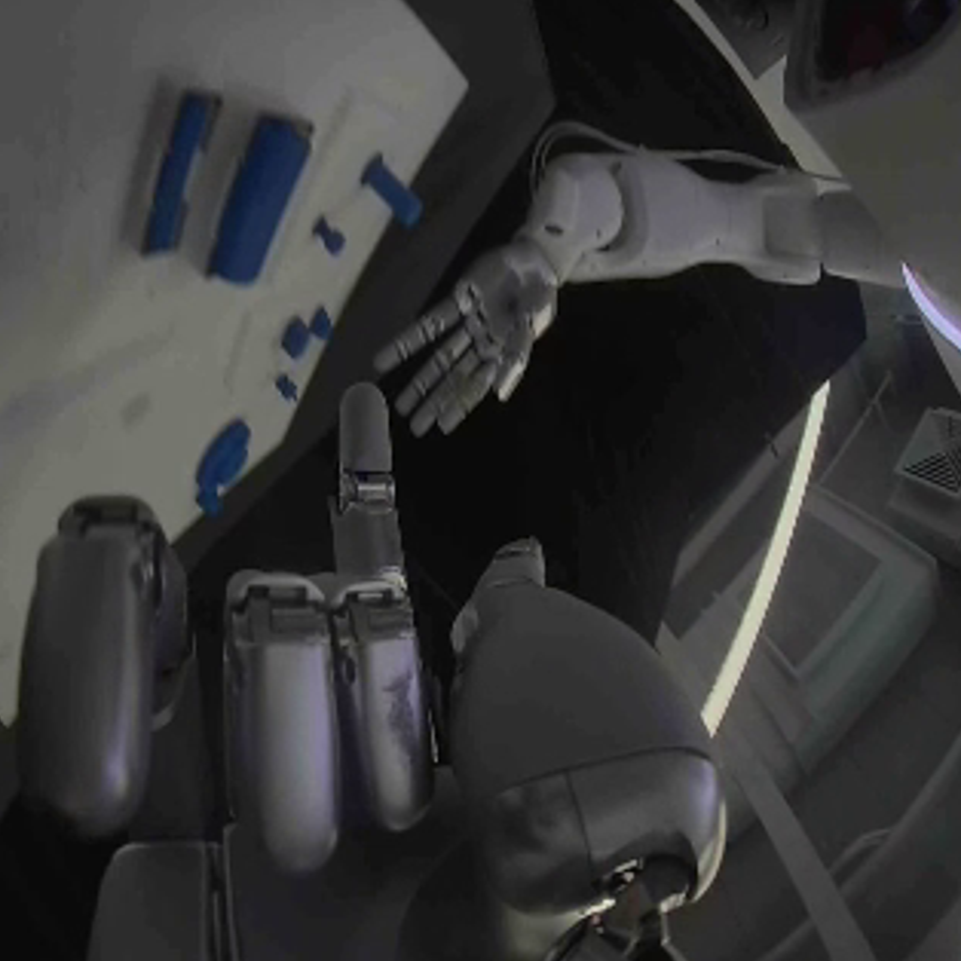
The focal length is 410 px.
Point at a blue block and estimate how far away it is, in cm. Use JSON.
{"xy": [276, 151], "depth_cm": 14.0}
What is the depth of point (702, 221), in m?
0.371
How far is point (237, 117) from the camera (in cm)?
12.5
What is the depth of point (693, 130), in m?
0.847
